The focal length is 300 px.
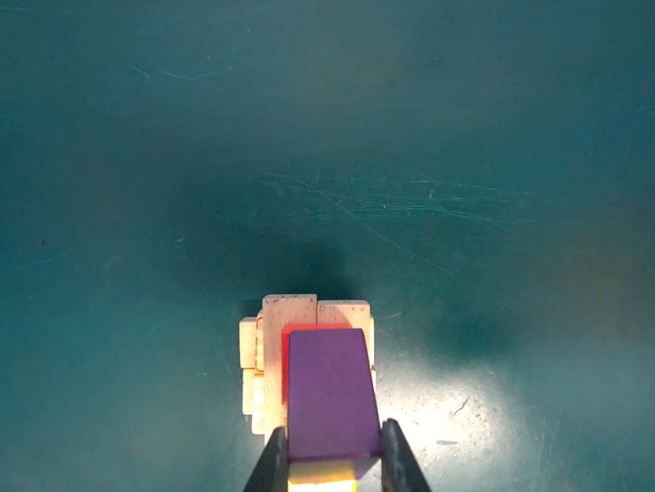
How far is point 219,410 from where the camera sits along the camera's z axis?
0.174 meters

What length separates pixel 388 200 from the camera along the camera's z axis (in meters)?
0.178

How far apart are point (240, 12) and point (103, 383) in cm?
21.6

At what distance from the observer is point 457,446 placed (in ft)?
0.578

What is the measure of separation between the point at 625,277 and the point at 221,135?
25.7cm

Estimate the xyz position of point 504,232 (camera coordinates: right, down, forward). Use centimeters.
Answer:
(10.7, -0.7, 17.9)

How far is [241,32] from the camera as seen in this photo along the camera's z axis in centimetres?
17.8

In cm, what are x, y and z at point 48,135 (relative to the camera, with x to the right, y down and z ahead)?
(-15.9, -5.8, 17.4)

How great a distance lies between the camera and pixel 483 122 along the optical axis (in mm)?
180

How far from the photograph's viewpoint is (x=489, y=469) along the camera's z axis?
17.6cm

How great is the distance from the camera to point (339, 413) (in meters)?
0.097

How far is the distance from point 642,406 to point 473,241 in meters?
0.146

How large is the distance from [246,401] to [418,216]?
0.139m

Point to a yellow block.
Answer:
(321, 485)

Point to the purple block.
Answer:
(332, 392)

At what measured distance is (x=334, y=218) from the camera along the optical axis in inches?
6.97

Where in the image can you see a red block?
[308, 327]
